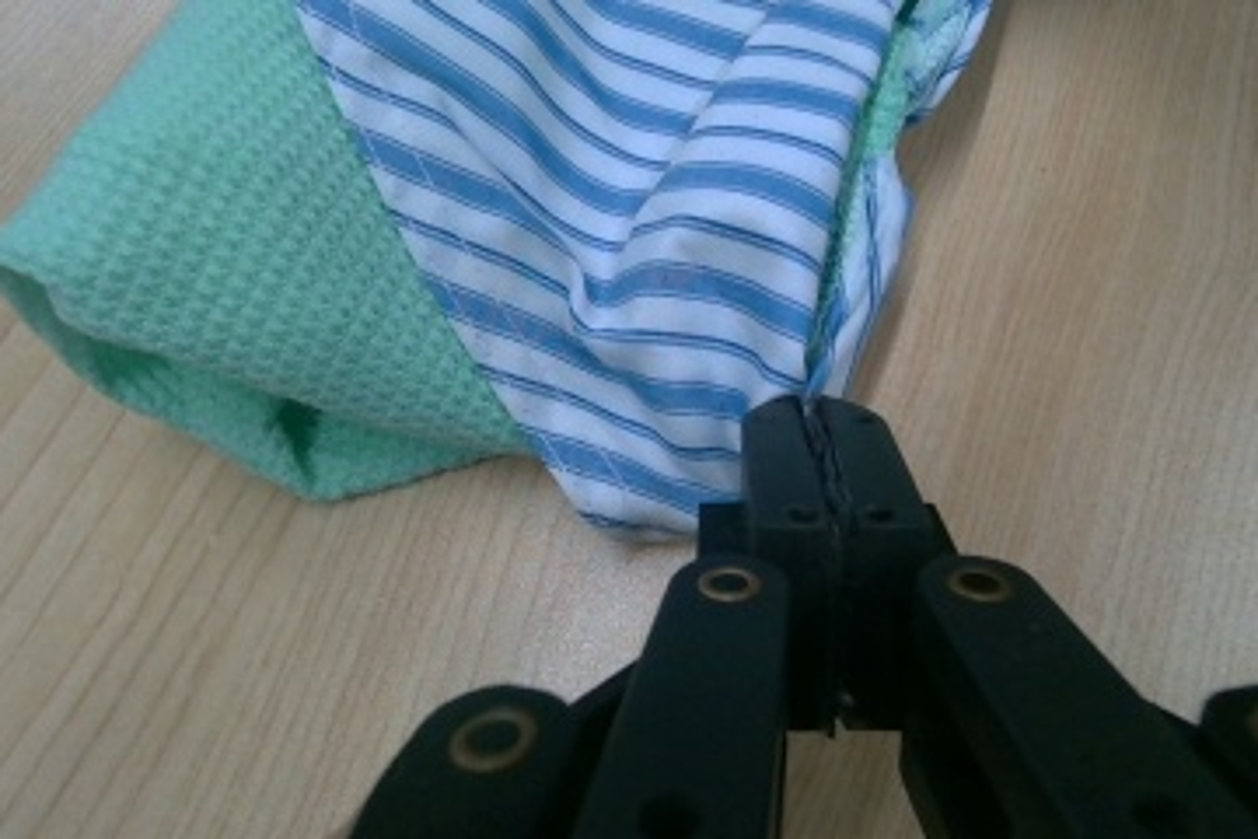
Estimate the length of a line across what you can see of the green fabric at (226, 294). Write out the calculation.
Actual size ~ 4.8 cm
Edge pixels: (82, 372), (383, 210)
Size in pixels = sqrt((383 - 82)**2 + (372 - 210)**2) = 342 px
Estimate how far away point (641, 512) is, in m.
0.105
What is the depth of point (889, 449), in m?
0.089
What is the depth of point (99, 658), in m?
0.113
